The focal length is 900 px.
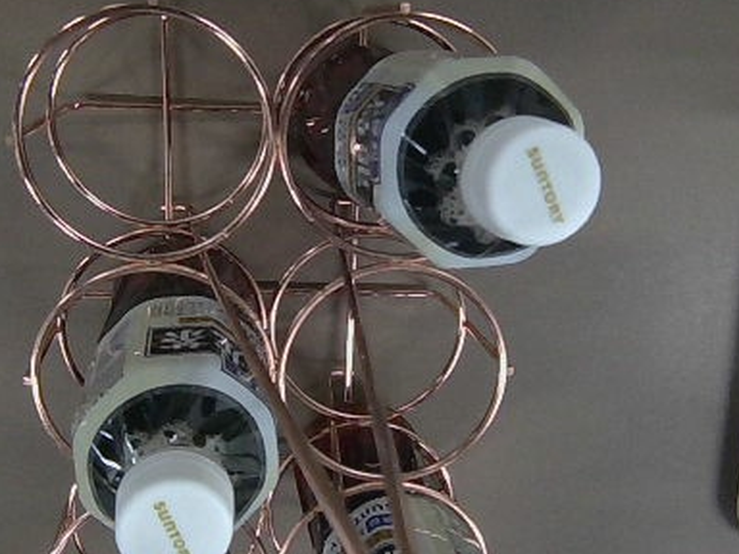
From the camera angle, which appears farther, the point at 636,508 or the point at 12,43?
the point at 636,508

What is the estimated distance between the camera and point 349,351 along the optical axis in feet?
1.465

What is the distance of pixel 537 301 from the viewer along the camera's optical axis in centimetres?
45.5

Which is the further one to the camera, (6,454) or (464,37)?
(6,454)

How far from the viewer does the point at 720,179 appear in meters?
0.445

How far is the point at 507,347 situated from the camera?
461mm

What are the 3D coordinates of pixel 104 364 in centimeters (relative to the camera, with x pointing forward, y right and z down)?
(30.1, -9.0, 3.0)

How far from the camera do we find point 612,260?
0.452 meters

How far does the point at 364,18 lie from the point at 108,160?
0.133 meters

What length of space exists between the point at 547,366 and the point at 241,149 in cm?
19.2

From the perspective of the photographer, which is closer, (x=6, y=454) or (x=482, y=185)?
(x=482, y=185)

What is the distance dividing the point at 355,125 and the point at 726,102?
21.8cm

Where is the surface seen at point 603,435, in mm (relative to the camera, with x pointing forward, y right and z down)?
(483, 124, 85)

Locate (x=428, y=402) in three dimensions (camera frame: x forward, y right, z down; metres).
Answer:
(0.465, 0.030, 0.065)

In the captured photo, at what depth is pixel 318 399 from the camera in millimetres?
456

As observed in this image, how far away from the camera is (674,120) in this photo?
43.3cm

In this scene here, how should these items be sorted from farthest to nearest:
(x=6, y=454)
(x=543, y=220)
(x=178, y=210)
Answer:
(x=6, y=454)
(x=178, y=210)
(x=543, y=220)

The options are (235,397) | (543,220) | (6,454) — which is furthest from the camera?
(6,454)

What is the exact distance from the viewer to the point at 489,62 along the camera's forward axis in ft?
0.836

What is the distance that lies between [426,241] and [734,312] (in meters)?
0.269

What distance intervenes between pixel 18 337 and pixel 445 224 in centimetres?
26.4

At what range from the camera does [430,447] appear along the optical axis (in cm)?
47.3

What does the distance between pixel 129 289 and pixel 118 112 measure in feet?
0.271
